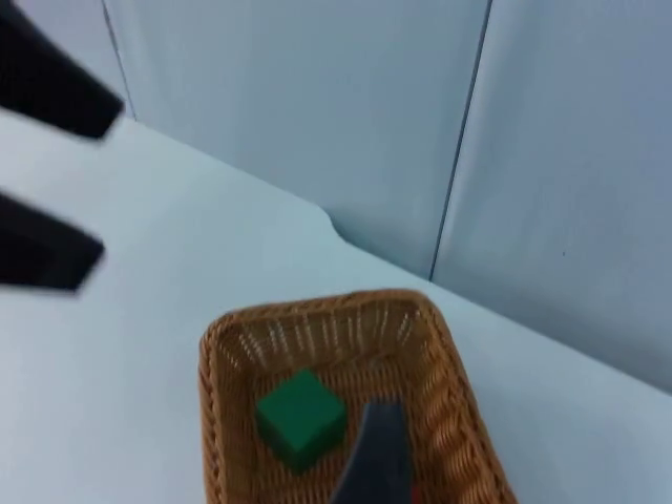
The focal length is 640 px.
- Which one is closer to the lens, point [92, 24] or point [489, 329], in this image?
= point [489, 329]
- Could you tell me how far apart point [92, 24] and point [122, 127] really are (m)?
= 0.119
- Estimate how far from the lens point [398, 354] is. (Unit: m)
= 0.548
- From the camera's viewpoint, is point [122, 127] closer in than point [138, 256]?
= nope
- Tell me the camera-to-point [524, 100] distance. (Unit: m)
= 0.463
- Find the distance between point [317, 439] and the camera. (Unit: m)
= 0.458
